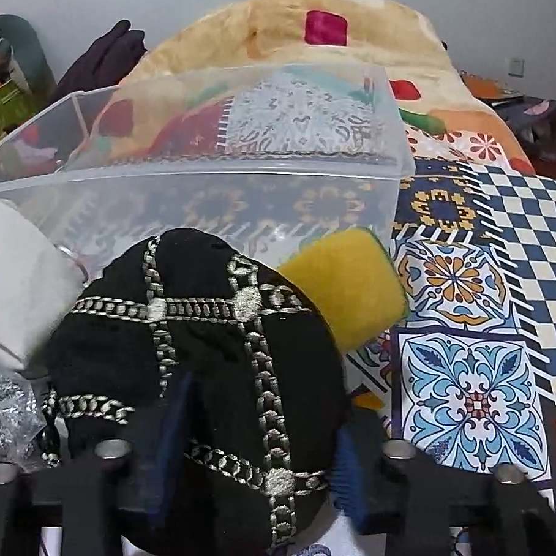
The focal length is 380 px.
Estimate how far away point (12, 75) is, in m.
1.285
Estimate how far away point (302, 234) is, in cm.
13.8
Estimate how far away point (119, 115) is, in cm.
27.9
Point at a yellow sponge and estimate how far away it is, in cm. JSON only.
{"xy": [346, 271], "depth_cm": 9.7}
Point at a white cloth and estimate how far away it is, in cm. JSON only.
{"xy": [12, 285], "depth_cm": 13.6}
